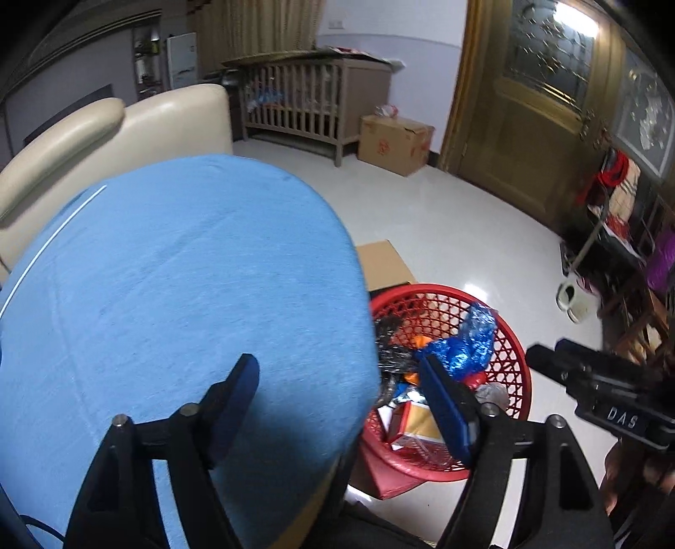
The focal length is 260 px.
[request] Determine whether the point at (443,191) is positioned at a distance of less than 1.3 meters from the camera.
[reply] No
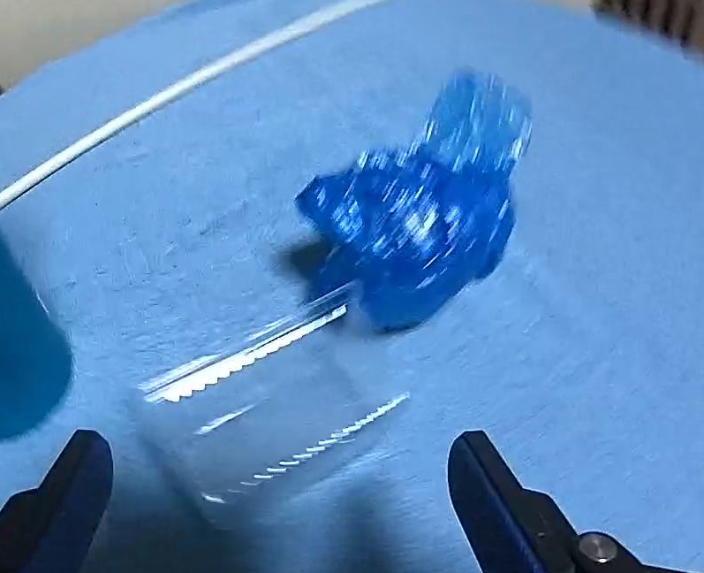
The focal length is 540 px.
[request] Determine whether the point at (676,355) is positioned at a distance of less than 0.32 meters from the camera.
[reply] Yes
